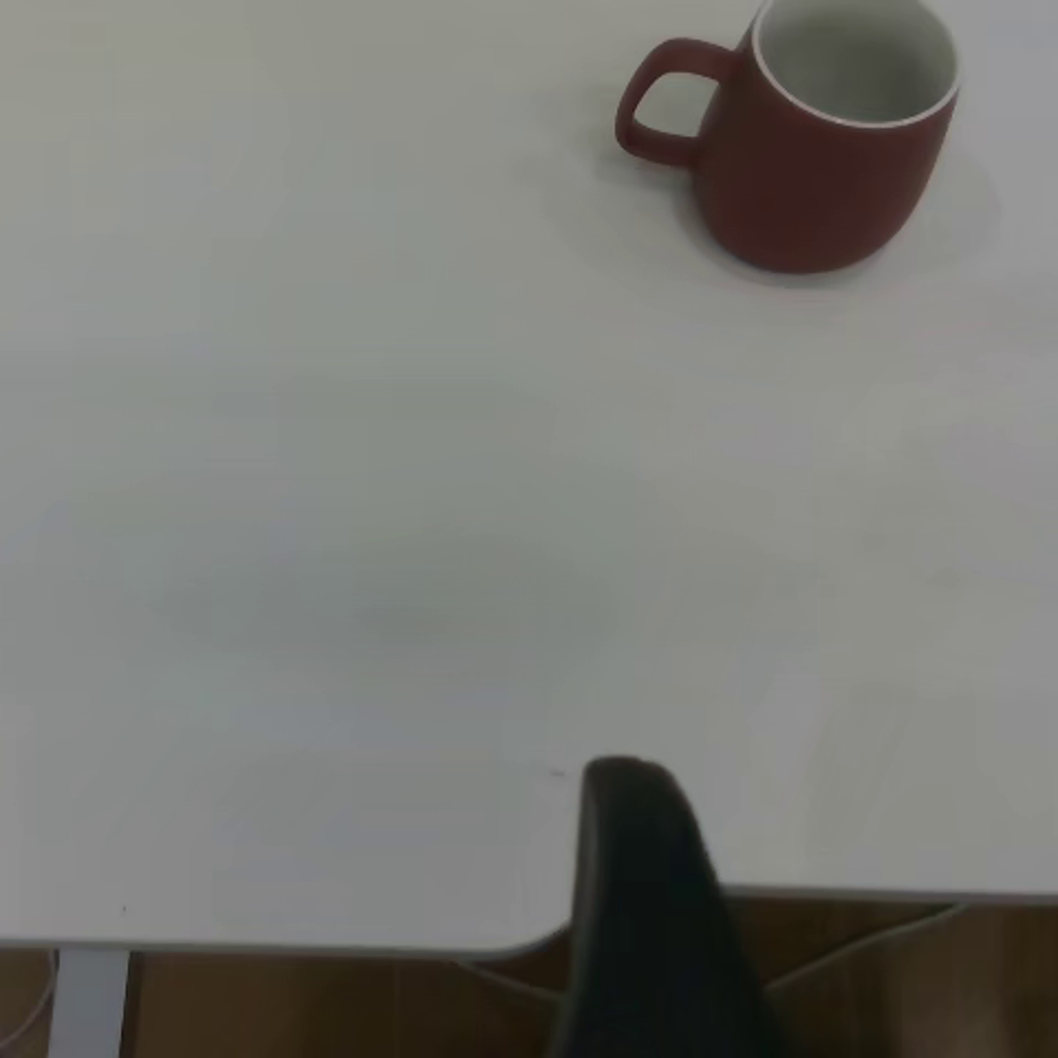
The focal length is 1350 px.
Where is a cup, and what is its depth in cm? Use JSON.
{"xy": [810, 155], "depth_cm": 51.5}
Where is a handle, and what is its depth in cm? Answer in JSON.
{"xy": [677, 56], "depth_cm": 53.7}
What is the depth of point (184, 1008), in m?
1.167
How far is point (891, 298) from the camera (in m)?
0.572
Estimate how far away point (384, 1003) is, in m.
1.167
